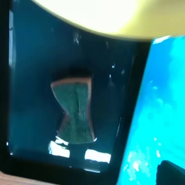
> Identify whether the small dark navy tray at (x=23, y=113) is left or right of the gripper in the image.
left
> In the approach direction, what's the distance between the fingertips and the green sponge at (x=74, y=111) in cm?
15.0
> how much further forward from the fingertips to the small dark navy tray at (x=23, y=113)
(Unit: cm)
17.9
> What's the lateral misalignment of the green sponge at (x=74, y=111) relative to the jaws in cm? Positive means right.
+0.8
